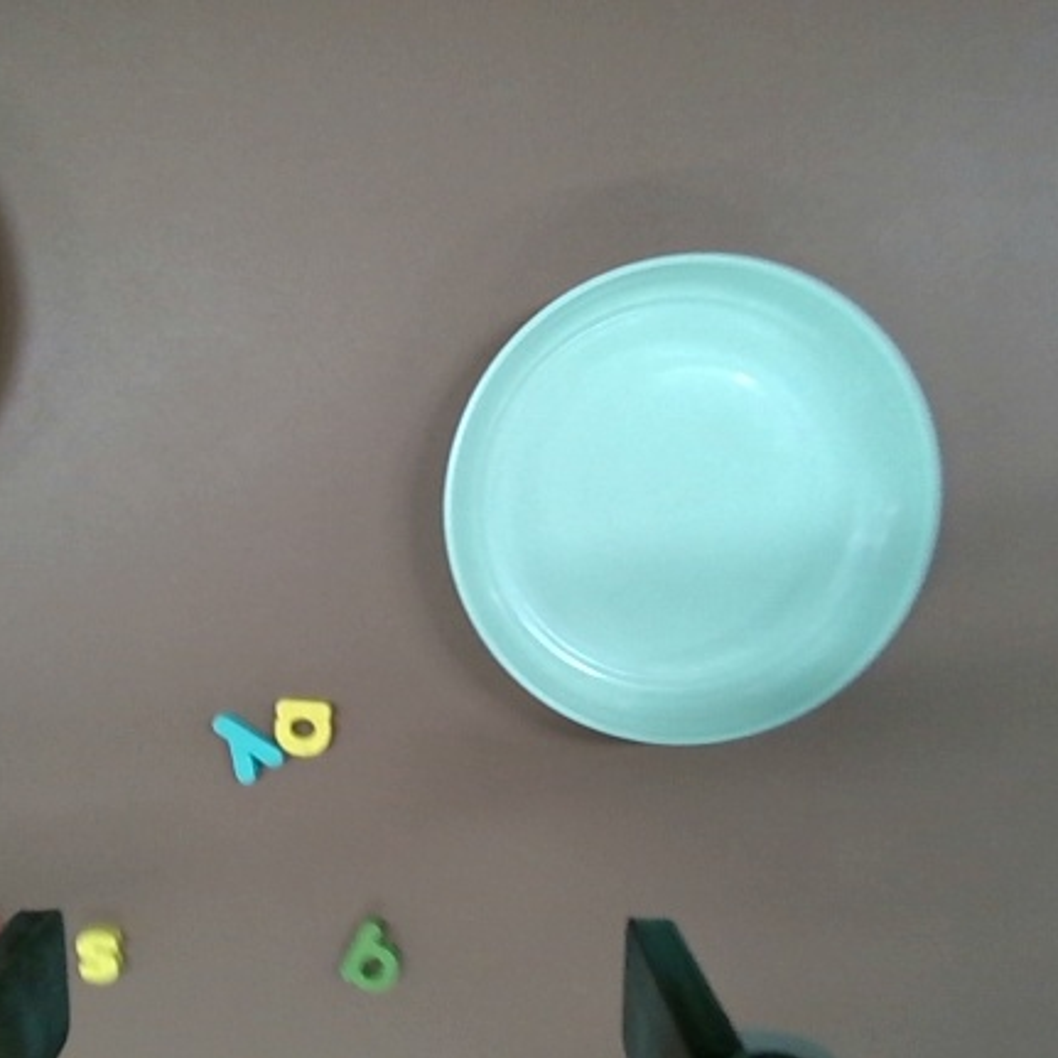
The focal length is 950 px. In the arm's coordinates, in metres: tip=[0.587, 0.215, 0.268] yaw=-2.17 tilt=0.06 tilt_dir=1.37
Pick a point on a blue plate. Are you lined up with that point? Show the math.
Blue plate: pixel (691, 497)
Going straight down, the gripper lands at: (417, 645)
Gap right in the picture ≈ 0.118 m
Gap up in the picture ≈ 0.065 m
Picture right, in the arm's axes = (cos(yaw), sin(yaw)) = (cos(-2.17), sin(-2.17)) = (-0.564, -0.826)
Picture up, in the arm's axes = (-sin(yaw), cos(yaw)) = (0.826, -0.564)
Move = gap right · picture right + gap up · picture up = 0.118 · (-0.564, -0.826) + 0.065 · (0.826, -0.564) = (-0.013, -0.134) m
New position = tip + move = (0.587, 0.215) + (-0.013, -0.134) = (0.574, 0.081) m
Distance to move = √((-0.013)² + (-0.134)²) = 0.135 m
Lined up (within 0.02 m)? 0.135 ≥ 0.02, so no
